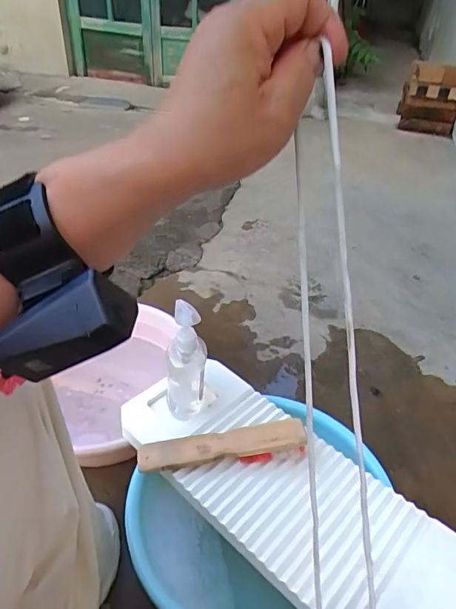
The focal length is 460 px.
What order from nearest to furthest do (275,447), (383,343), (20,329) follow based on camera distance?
(20,329), (275,447), (383,343)

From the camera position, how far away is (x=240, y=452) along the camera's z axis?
58.9cm

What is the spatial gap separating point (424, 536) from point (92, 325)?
0.512 metres

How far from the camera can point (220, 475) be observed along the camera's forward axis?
0.585 m

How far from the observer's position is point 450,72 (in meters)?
2.019

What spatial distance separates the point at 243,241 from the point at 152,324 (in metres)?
0.552

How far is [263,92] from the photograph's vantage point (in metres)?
0.207

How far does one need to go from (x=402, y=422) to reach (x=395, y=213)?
88.1cm

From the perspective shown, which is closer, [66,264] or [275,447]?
[66,264]

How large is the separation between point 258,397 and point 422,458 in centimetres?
32.0

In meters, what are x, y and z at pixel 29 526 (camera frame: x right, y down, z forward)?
(-0.153, 0.171, 0.357)

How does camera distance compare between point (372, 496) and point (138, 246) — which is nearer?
point (372, 496)

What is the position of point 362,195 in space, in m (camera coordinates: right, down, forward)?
(0.454, -0.366, 1.564)

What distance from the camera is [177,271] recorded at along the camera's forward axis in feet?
3.969

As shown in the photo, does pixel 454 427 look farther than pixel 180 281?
No

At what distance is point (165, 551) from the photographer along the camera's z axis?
55.0 centimetres

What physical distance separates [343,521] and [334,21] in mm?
519

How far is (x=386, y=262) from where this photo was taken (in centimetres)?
128.9

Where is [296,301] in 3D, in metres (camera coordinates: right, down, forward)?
(0.167, -0.008, 1.128)

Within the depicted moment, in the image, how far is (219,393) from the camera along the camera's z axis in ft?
2.258

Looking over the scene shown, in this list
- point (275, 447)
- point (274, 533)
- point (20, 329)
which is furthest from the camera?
point (275, 447)

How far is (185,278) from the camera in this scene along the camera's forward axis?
118.1cm
